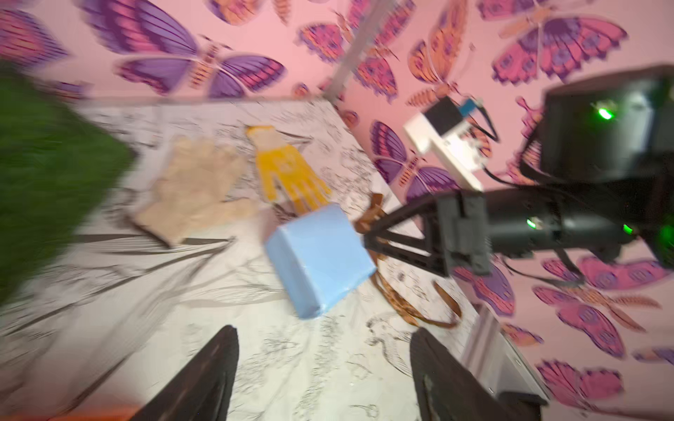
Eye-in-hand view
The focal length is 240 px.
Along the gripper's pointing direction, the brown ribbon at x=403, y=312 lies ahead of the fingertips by 0.278 m.
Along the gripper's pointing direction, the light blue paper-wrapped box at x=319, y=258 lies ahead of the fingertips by 0.221 m.
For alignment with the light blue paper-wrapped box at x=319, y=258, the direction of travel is left.
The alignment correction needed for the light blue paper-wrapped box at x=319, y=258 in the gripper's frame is 0.010 m to the left and 0.136 m down.
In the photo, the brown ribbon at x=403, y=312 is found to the right of the gripper.
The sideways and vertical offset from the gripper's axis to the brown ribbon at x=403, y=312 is 0.159 m to the right and 0.312 m down.
